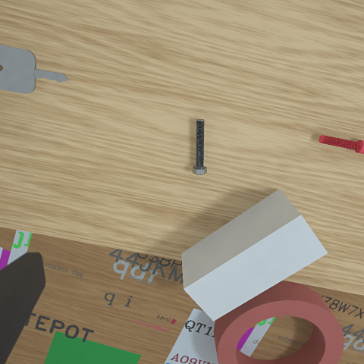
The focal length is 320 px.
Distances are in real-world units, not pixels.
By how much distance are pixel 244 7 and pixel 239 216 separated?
0.145 metres

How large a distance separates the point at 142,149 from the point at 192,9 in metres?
0.096

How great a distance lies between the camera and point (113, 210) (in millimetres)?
249

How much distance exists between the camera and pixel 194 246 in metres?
0.261

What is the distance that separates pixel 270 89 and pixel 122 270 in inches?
7.17

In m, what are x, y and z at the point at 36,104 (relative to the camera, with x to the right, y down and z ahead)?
(-0.099, -0.052, 0.219)

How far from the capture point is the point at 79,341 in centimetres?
29.6

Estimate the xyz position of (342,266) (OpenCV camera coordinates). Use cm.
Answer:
(13.5, 7.0, 27.4)

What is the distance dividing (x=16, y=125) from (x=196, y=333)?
23.1cm

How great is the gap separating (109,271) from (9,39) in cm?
18.5

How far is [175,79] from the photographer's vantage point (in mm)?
216

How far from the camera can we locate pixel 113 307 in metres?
0.283

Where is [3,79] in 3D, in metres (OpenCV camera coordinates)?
(-0.116, -0.067, 0.209)

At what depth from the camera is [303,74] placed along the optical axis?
0.218 meters

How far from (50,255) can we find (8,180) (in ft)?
0.229

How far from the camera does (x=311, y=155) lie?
0.239 m

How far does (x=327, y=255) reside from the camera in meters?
0.270

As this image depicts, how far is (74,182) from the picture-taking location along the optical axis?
0.786ft
